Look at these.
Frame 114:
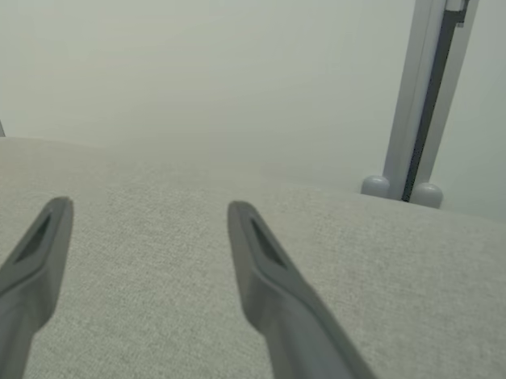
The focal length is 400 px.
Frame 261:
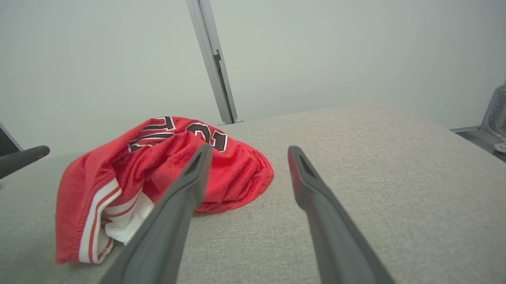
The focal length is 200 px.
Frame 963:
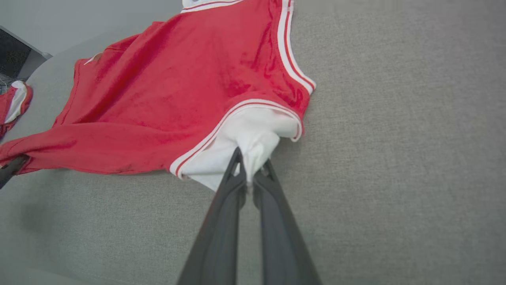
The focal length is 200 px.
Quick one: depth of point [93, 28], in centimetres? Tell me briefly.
Around 73.9 cm.
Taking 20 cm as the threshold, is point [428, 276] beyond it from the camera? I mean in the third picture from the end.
yes
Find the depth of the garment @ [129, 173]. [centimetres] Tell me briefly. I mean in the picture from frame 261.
20.2 cm or so.
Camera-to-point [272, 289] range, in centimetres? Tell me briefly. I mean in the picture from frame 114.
That's 8.2 cm.
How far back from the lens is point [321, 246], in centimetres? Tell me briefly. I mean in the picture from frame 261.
6.5 cm or so.
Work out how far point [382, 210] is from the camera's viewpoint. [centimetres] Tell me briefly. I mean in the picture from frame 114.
Roughly 39.3 cm from the viewpoint.
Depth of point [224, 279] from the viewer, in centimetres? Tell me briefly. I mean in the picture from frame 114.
Estimated at 28.2 cm.
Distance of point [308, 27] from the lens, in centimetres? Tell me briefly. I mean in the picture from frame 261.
I'd say 58.9 cm.
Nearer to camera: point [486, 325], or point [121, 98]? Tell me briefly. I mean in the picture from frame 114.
Point [486, 325] is closer.
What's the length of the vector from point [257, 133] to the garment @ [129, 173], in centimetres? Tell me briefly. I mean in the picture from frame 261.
Close to 23.6 cm.
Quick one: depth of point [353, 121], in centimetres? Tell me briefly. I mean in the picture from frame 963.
18.7 cm from the camera.
